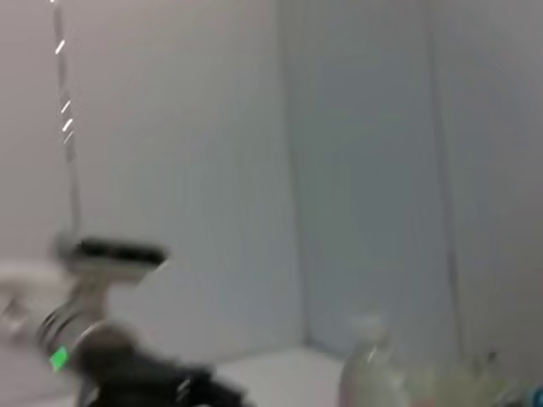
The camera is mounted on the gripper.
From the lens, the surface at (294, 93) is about 0.963 metres away.
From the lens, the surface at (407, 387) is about 0.618 metres away.
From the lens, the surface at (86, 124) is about 0.832 metres away.
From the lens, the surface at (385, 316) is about 0.782 metres away.
